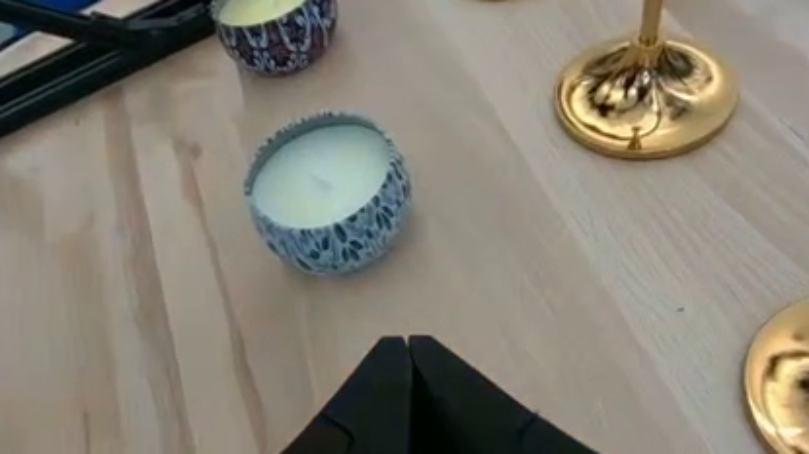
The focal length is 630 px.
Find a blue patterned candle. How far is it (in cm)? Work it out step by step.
Pixel: (328, 189)
Endpoints: (254, 219), (403, 170)
Size in pixels = sqrt((403 - 254)**2 + (219 - 170)**2) = 157 px
Real size ~ 5.8 cm
Distance = focal length * real size / size in pixels = 630 * 5.8 / 157 = 23.3 cm
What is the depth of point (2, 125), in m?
0.642
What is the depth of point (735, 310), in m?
0.198
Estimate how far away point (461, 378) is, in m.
0.086
